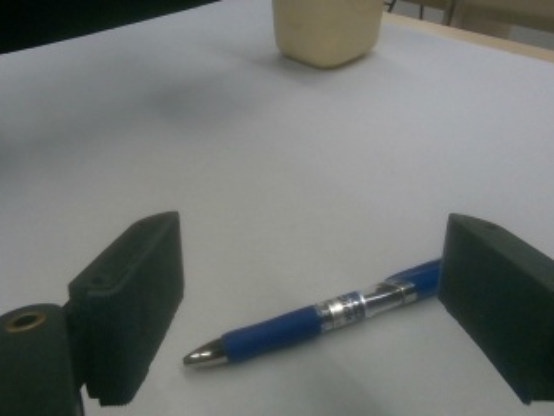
**What's the depth of the surface at (525, 77) in this frame?**
0.324 meters.

**Could you check if the beige cup at (328, 30) is closer to the camera than 0.2 meters? Answer yes or no.**
No.

**The surface at (250, 208) is how far from the blue pen at (302, 326)?**
0.085 meters.

**does the blue pen at (302, 326) exceed 0.36 meters in distance from the camera
Answer yes or no.**
No.

**Which one's further back, the surface at (229, 371) or the surface at (454, 80)?**
The surface at (454, 80).

**For the surface at (250, 208) and the surface at (431, 338), whose distance to the camera is larger?**
The surface at (250, 208).

**What's the distance to the surface at (324, 205) from the camera position?**
0.215 meters.

**From this vantage point, how far off is the surface at (544, 227)?**
0.193 meters.

